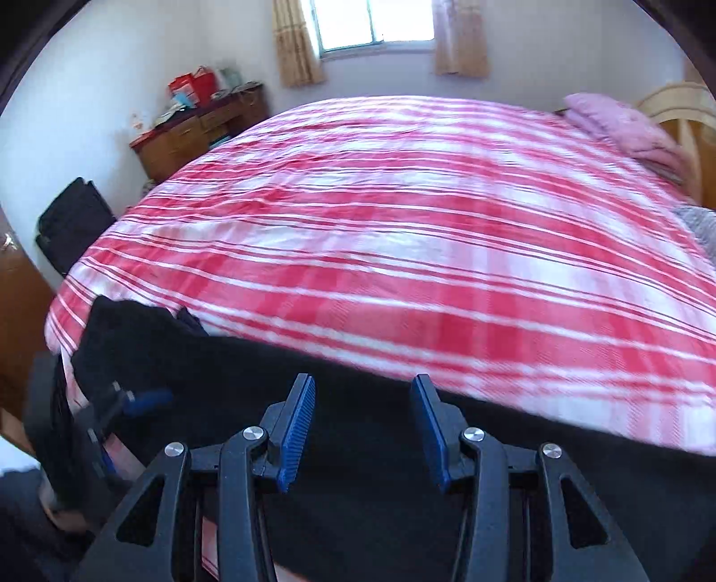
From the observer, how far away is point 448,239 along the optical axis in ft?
0.919

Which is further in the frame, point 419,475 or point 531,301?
point 531,301

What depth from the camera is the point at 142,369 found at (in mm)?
216

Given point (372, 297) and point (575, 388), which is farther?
point (372, 297)

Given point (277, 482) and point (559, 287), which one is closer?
point (277, 482)

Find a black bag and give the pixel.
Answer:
(72, 224)

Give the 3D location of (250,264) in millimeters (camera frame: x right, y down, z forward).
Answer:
(-131, -52, 306)

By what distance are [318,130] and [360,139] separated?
212 millimetres

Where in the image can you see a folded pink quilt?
[627, 126]

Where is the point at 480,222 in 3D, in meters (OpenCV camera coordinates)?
(0.144, -0.103, 0.295)

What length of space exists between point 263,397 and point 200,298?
166 millimetres

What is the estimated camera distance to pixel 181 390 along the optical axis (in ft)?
0.657

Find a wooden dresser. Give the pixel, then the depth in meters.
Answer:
(197, 134), 1.437 meters

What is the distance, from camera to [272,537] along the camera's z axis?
4.89 inches

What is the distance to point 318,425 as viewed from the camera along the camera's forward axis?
6.56 inches

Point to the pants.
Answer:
[202,358]

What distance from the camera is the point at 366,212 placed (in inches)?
13.12

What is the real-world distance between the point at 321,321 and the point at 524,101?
2.206m

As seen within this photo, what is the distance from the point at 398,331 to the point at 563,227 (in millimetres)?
275

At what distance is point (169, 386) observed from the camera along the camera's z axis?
0.667ft

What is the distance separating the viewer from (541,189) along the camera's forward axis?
34.1 cm
